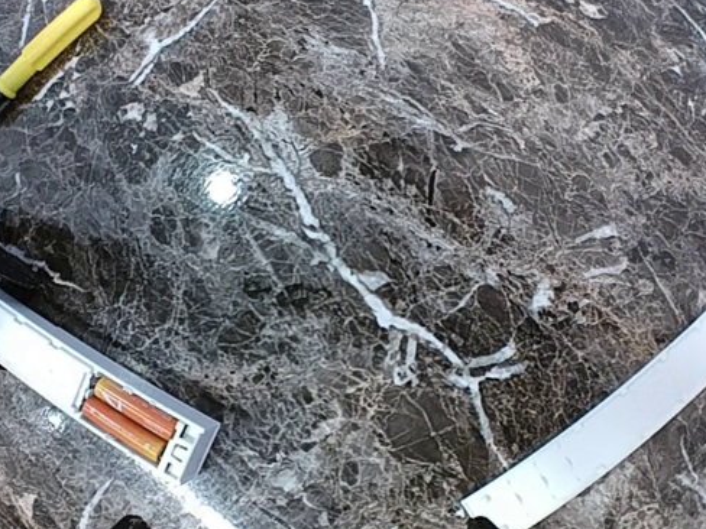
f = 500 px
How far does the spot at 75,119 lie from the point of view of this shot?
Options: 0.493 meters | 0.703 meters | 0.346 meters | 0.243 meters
0.243 meters
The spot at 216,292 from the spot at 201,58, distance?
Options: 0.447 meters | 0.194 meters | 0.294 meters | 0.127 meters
0.127 meters
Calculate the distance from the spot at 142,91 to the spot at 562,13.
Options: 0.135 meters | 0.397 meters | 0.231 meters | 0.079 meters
0.231 meters
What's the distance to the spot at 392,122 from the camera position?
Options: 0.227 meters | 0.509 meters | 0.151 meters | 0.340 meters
0.227 meters
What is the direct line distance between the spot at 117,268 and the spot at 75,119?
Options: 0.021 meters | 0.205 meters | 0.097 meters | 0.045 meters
0.097 meters
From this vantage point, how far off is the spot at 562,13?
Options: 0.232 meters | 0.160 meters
0.232 meters
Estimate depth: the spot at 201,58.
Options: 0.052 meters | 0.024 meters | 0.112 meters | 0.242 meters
0.242 meters
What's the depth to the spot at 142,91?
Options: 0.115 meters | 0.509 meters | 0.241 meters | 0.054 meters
0.241 meters
